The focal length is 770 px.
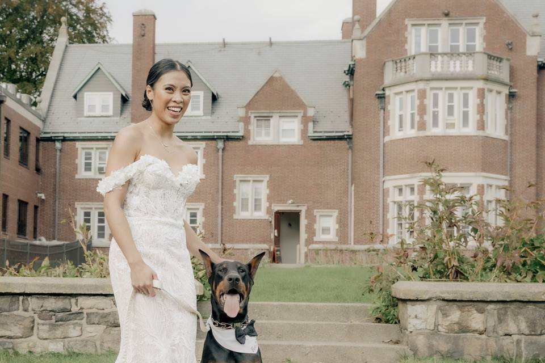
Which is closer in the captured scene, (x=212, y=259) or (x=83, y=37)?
(x=212, y=259)

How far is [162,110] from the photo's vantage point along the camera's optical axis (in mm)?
4113

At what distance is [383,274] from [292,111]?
2197cm

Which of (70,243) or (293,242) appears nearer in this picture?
(70,243)

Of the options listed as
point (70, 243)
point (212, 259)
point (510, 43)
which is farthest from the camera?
point (510, 43)

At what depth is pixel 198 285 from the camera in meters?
8.34

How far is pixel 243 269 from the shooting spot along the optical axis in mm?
4590

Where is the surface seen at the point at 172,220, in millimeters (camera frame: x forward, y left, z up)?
(4070, 530, -209)

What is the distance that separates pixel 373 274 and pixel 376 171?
14882 mm

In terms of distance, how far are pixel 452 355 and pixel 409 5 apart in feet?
71.8

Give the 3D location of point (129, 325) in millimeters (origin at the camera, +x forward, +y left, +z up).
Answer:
(3957, 736, -739)

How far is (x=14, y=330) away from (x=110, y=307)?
1062 mm

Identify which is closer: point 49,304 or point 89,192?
point 49,304

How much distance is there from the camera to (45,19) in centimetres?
3881

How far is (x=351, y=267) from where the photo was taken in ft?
62.2

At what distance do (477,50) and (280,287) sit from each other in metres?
17.8

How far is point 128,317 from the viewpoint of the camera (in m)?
3.95

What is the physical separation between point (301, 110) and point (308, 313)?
21748mm

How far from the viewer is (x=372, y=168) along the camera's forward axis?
28.5m

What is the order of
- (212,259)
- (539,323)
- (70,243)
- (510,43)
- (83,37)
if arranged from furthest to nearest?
(83,37) → (510,43) → (70,243) → (539,323) → (212,259)

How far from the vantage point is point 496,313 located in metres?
7.87

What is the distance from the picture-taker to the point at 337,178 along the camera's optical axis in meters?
30.7

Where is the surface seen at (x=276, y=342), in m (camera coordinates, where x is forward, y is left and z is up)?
(8.46, -0.05, -1.77)
